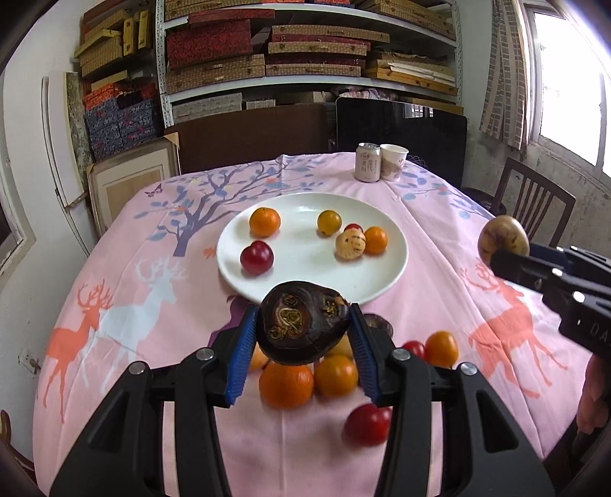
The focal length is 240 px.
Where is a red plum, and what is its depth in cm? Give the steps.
Pixel: (257, 257)
Edge pixels: (243, 269), (271, 249)
Size in the image = √((271 − 243)² + (269 − 249)²) = 34 px
True size ≈ 4.2 cm
Distance = focal length × true size ÷ size in the image = 240 × 4.2 ÷ 34 = 29.6 cm
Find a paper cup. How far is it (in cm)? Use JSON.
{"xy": [393, 163], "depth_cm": 51.7}
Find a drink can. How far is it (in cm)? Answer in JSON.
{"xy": [367, 161], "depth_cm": 51.5}
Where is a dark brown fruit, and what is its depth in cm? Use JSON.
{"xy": [300, 329], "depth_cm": 10.1}
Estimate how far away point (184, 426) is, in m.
0.04
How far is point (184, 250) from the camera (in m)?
0.35
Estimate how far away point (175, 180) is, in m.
0.61
